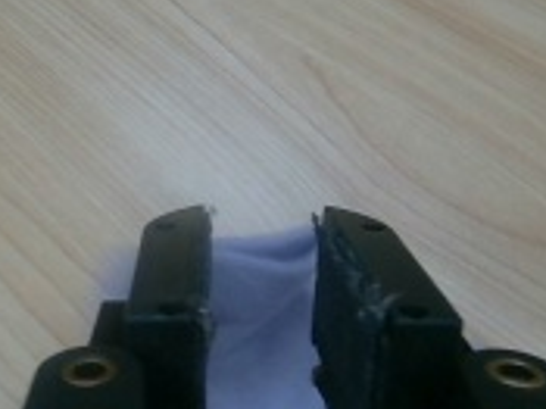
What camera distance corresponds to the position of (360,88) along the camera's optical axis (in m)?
0.219

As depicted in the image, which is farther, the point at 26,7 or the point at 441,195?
the point at 26,7

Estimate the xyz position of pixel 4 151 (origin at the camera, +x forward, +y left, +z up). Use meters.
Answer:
(0.204, 0.084, 0.017)

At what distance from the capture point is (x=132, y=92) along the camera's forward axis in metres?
0.216

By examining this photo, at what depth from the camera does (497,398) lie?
0.226ft

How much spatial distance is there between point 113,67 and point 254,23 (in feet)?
0.161

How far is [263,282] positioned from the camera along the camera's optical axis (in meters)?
0.186

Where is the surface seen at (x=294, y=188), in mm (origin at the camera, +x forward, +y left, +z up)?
(201, -6, 4)

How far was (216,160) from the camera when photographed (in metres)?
0.205

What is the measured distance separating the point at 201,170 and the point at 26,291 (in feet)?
0.203

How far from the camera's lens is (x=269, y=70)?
8.72 inches

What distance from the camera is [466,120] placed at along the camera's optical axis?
21.5 cm

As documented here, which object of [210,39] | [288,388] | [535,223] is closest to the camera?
[288,388]

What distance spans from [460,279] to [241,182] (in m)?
0.067

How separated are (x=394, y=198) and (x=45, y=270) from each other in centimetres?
10.2

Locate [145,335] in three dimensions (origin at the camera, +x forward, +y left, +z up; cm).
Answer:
(7.1, 1.4, -1.4)

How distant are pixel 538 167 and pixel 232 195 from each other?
3.52 inches

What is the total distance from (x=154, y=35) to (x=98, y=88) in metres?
0.027

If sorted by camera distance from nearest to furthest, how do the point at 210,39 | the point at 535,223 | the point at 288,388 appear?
the point at 288,388
the point at 535,223
the point at 210,39

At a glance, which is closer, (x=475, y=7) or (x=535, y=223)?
(x=535, y=223)

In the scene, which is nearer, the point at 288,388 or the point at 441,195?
the point at 288,388

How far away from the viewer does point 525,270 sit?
0.629 ft

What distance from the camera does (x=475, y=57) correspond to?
0.226 meters
